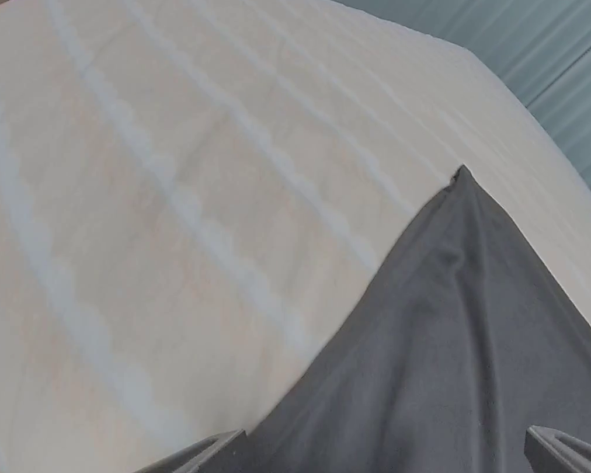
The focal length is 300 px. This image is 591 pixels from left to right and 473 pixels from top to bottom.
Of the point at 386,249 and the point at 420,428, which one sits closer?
the point at 420,428

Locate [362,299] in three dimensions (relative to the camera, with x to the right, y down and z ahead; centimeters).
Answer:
(3.9, 3.8, 17.7)

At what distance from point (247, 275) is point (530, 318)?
0.824 feet

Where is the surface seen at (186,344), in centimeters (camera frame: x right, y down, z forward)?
(-5.2, 4.7, 13.5)

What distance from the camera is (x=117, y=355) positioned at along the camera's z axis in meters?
0.124

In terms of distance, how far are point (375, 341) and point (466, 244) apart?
0.137 m

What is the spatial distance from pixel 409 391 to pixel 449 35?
1.705 m

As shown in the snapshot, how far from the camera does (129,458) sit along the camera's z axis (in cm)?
10.2

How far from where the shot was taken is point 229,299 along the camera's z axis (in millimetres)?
154

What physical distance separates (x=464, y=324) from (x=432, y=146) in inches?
8.90

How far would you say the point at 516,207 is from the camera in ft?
1.121

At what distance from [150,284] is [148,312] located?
0.014 meters

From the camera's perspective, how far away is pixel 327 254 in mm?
189

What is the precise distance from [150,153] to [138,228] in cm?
5.4

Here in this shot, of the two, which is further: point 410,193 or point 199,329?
point 410,193

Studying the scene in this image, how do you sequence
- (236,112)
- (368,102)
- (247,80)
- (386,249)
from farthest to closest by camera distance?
(368,102) → (247,80) → (236,112) → (386,249)

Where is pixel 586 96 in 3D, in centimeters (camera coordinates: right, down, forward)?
(120.1, -70.2, 89.1)

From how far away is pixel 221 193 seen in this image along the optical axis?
188 mm

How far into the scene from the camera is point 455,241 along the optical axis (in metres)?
0.230

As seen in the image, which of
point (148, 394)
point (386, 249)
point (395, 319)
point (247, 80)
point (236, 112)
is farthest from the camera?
point (247, 80)

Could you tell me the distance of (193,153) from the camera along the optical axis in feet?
0.649

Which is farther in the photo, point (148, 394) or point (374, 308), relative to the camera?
point (374, 308)

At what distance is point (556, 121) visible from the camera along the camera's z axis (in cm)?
103.6
